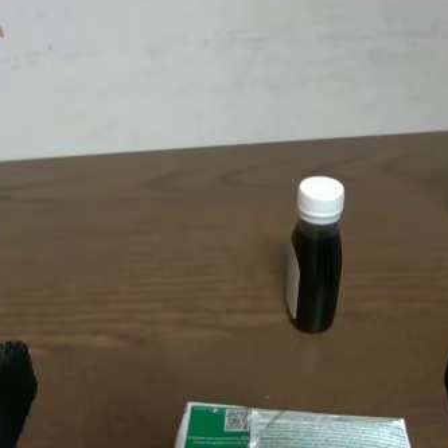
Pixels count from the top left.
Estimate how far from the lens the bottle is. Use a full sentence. The bottle appears at a camera distance of 0.29 m.
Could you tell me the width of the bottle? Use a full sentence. For the bottle, the width is 0.04 m.
